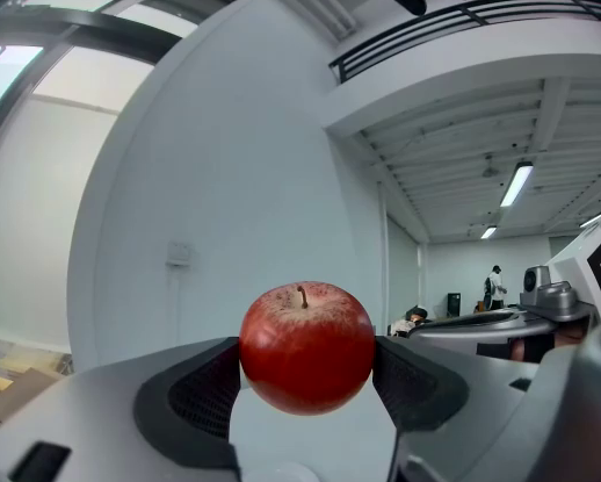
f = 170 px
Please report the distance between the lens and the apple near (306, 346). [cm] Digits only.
6.2
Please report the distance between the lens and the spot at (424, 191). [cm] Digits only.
242.4
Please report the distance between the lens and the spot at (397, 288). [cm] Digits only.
272.6
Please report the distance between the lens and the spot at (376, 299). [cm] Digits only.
165.8
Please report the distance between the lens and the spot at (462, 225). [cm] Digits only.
352.1
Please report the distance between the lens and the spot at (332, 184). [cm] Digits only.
126.5
